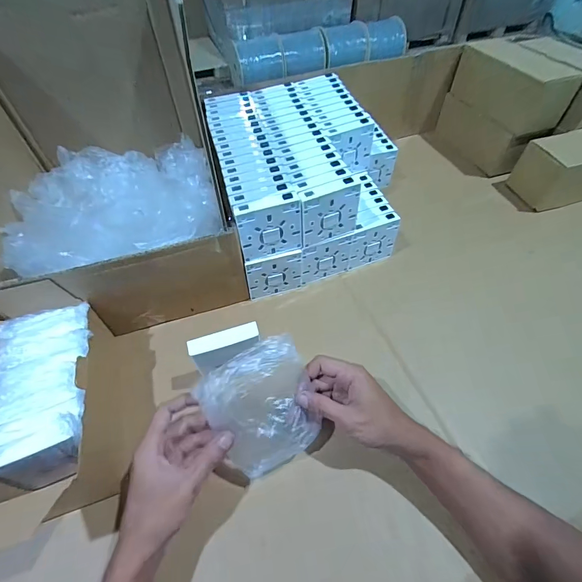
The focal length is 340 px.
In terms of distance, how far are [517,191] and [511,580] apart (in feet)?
2.159

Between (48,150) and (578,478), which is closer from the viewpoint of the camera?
(578,478)

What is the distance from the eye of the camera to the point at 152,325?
0.517 meters

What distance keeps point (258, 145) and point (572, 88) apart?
1.884ft

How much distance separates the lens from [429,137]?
860 mm

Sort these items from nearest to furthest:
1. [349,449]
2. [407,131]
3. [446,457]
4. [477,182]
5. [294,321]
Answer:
[446,457] → [349,449] → [294,321] → [477,182] → [407,131]

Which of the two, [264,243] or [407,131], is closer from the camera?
[264,243]

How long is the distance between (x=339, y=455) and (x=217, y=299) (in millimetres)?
279

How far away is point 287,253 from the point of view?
498mm

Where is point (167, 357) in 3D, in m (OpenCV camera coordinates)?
(-0.180, 0.097, 0.490)

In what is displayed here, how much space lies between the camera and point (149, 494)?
0.991 feet

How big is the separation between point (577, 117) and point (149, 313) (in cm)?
83.1

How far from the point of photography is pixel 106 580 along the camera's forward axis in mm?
285

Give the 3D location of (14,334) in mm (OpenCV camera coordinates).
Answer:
(-327, 51, 399)

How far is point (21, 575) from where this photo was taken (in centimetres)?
33.6

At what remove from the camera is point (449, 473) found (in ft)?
1.086

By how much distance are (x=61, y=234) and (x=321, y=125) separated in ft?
1.340

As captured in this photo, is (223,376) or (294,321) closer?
(223,376)

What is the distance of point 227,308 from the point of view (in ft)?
1.728

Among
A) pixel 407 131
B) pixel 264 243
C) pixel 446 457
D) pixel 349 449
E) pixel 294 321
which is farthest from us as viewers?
pixel 407 131

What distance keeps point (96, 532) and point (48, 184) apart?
19.39 inches

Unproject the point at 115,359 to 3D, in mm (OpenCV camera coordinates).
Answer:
(-262, 103, 504)

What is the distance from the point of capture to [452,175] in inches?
29.13
